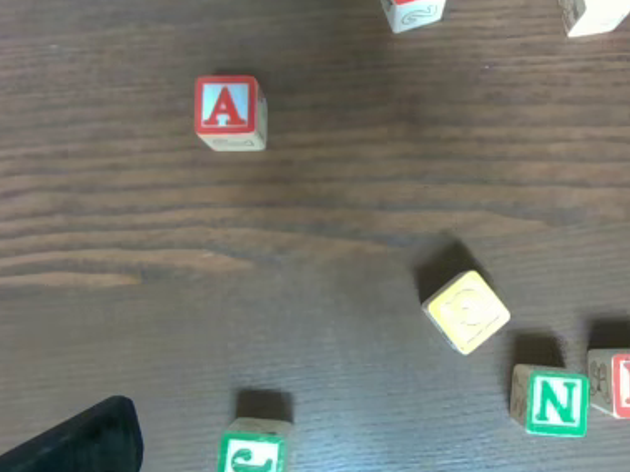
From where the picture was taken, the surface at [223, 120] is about 10.8 inches away.
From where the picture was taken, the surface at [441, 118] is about 11.6 inches away.
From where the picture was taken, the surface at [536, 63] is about 11.5 inches away.
